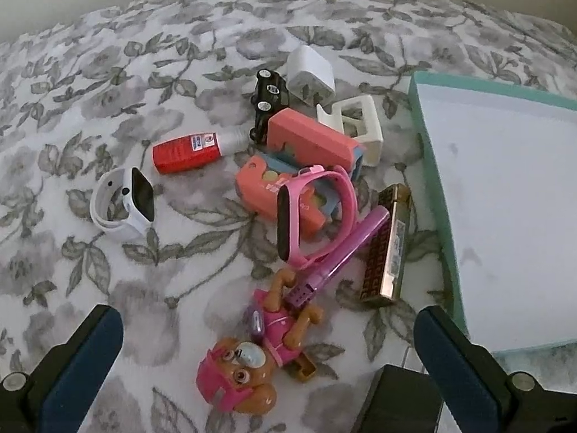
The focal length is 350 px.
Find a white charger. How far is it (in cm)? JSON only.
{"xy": [310, 74], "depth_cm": 26.3}
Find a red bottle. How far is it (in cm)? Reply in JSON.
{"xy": [187, 153], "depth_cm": 25.3}
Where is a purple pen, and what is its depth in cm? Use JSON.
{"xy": [341, 254], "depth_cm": 18.9}
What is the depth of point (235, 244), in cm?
22.8
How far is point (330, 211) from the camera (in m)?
0.213
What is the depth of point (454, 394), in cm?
7.5
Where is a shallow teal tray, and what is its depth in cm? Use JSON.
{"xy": [428, 138], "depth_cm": 22.3}
